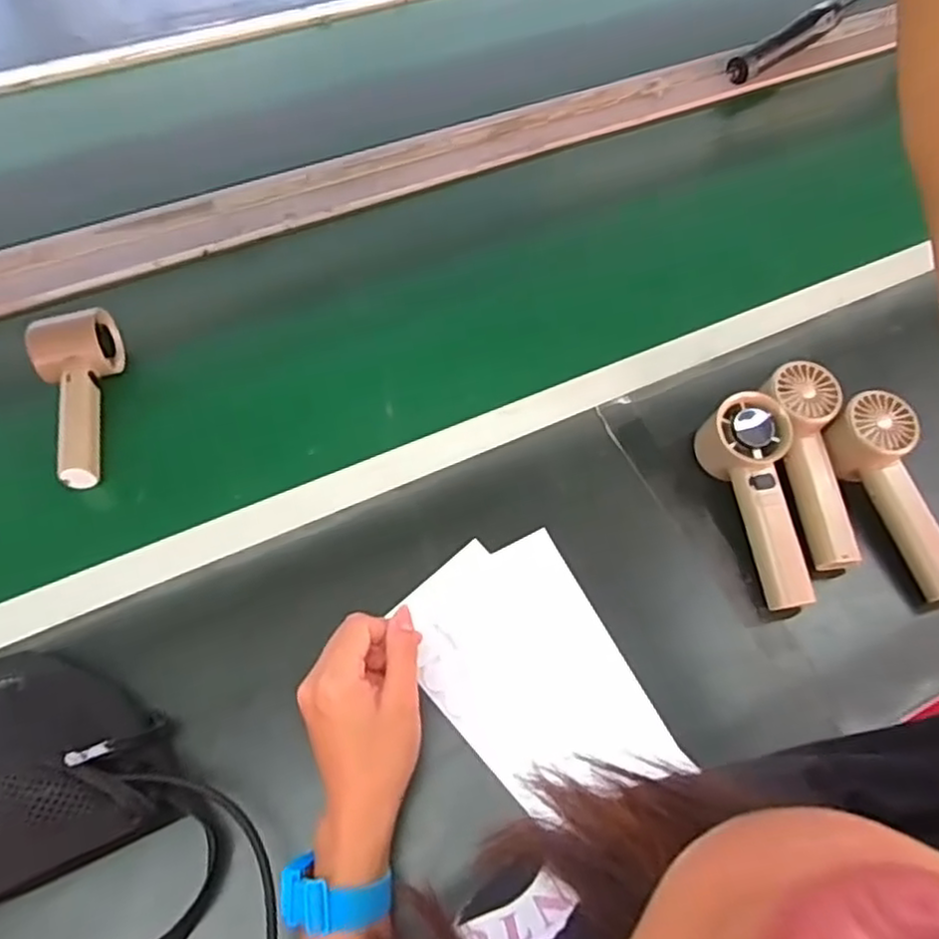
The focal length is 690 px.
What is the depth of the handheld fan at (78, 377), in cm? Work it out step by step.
Edges: (55, 315), (97, 486)
Actual size ~ 14.4 cm
Apparent size = sqrt((97 - 55)**2 + (486 - 315)**2) = 176 px
Depth = focal length * actual size / apparent size = 690 * 14.4 / 176 = 56.5 cm
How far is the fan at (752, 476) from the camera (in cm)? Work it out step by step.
Edges: (741, 391), (773, 613)
Actual size ~ 17.3 cm
Apparent size = sqrt((773 - 741)**2 + (613 - 391)**2) = 224 px
Depth = focal length * actual size / apparent size = 690 * 17.3 / 224 = 53.3 cm
